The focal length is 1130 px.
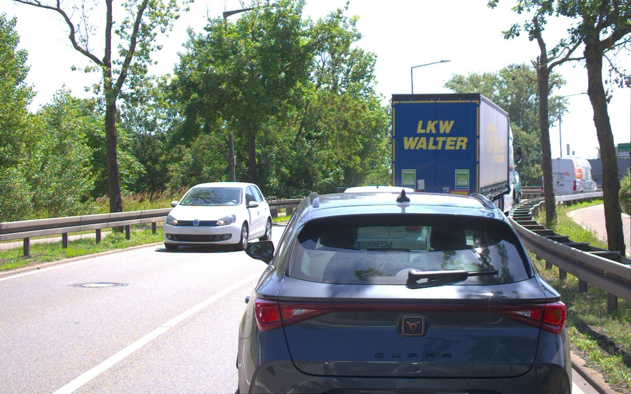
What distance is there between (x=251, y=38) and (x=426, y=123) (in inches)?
355

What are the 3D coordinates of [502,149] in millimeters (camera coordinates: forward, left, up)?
(36719, -6159, 1418)

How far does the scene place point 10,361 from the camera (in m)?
9.39

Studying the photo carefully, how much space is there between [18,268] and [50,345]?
315 inches

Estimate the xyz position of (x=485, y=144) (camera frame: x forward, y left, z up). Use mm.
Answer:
(31867, -4867, 1363)

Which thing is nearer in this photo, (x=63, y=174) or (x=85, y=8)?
(x=85, y=8)

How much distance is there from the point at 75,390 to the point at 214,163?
147 feet

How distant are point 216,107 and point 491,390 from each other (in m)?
35.4

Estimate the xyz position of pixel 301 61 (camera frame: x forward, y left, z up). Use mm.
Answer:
(40414, 434, 4689)

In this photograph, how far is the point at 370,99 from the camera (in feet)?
199

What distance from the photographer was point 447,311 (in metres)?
5.02

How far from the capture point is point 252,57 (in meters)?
37.9

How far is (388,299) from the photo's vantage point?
5.08 metres

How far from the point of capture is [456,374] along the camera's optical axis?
16.3ft

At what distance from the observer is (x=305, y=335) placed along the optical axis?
5160mm

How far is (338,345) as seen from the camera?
16.7 ft

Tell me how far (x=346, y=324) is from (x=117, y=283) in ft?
39.2

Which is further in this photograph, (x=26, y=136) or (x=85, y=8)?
(x=26, y=136)

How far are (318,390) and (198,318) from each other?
25.0 feet

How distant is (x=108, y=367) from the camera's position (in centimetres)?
914

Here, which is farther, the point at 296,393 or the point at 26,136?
the point at 26,136

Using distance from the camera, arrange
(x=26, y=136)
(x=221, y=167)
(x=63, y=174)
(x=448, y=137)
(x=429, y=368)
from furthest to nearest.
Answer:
(x=221, y=167) → (x=63, y=174) → (x=448, y=137) → (x=26, y=136) → (x=429, y=368)

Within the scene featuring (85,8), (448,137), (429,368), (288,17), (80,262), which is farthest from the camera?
(288,17)
